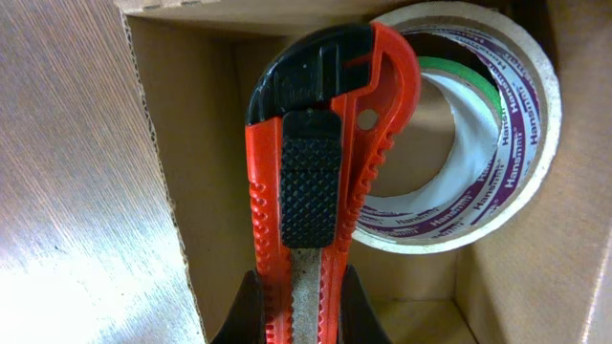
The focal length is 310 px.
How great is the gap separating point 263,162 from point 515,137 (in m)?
0.117

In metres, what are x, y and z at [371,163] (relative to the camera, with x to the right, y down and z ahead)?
(0.016, -0.002, 0.074)

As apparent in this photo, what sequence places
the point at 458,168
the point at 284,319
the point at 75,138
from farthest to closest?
the point at 75,138 > the point at 458,168 > the point at 284,319

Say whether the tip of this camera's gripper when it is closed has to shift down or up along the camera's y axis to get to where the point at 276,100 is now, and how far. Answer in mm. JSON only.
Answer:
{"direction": "up", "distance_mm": 50}

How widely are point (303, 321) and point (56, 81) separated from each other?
0.214 m

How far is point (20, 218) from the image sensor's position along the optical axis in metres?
0.223

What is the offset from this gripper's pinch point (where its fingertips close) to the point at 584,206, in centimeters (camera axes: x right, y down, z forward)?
(9.7, -2.3, 1.1)

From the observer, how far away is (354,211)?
0.075m

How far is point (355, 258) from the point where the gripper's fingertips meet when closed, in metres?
0.126

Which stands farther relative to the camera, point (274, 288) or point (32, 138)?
point (32, 138)

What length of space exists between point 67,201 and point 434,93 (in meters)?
0.252

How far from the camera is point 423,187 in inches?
7.52

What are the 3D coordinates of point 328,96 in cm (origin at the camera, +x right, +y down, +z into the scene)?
(0.5, -1.6, 6.6)

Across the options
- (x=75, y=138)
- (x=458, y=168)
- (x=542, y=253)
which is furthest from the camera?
(x=75, y=138)

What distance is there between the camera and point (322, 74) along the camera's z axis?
0.065 m

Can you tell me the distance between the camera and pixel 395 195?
0.195 meters

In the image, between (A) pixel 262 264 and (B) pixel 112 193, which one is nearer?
(A) pixel 262 264

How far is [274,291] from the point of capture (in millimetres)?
79

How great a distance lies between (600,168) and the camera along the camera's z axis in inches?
3.94

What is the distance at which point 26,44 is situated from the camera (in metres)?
0.182

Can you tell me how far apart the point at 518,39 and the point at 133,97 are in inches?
7.74

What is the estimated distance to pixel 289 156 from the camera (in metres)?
0.068

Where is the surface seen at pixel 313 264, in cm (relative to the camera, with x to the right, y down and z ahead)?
(0.2, 2.3, 7.8)

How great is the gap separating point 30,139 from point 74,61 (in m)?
0.064

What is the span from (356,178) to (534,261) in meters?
0.112

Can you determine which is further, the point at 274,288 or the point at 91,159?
the point at 91,159

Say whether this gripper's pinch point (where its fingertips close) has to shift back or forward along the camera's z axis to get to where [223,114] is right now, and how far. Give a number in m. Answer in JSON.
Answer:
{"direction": "forward", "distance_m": 0.063}
